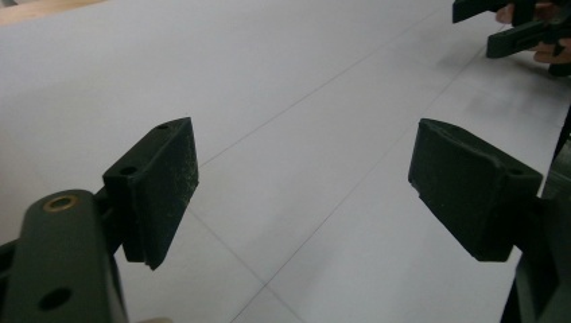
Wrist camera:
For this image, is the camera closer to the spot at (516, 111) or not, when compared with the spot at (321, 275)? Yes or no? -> No.
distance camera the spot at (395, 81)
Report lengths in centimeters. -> It's 31.2 centimeters away.
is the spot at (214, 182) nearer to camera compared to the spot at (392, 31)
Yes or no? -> Yes.
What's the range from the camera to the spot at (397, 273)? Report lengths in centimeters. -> 17.3 centimeters.
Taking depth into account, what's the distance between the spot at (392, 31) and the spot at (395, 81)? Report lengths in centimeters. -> About 12.4 centimeters, straight-line.
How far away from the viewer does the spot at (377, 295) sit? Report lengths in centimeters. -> The spot at (377, 295) sits about 16.4 centimeters away.
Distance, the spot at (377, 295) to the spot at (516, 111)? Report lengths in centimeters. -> ~26.4 centimeters
